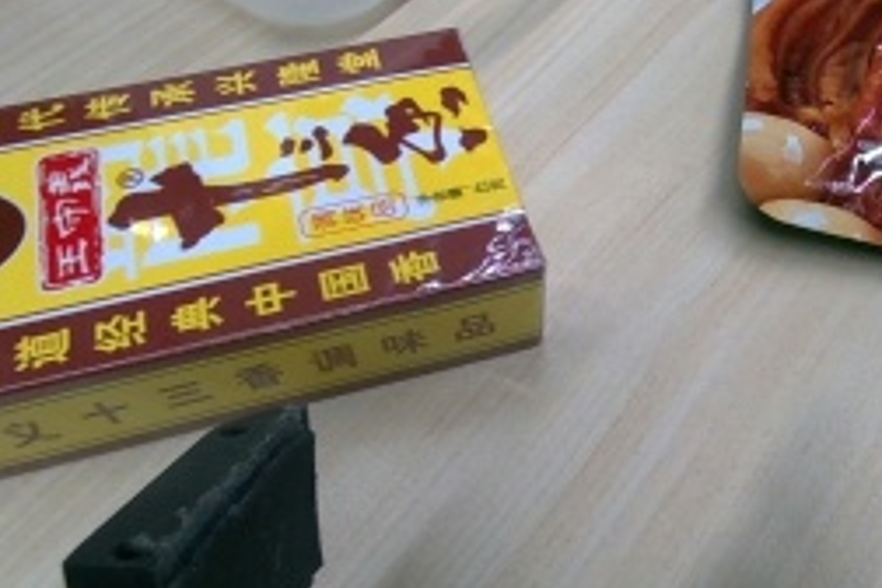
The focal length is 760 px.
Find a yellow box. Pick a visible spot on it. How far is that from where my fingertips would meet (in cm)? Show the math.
Where the fingertips would meet: pixel (610, 450), depth ~ 11.4 cm
Yellow box: pixel (120, 264), depth ~ 11.6 cm
Ahead = object depth - fingertip depth = 11.6 - 11.4 = 0.2 cm
Right of the fingertips ~ -7.5 cm
Down from the fingertips ~ -2.8 cm
Distance = sqrt(ahead**2 + right**2 + down**2) = sqrt(0.2**2 + (-7.5)**2 + (-2.8)**2) = 8.0 cm
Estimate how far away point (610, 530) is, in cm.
12.5
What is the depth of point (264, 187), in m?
0.12
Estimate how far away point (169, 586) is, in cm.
6.2
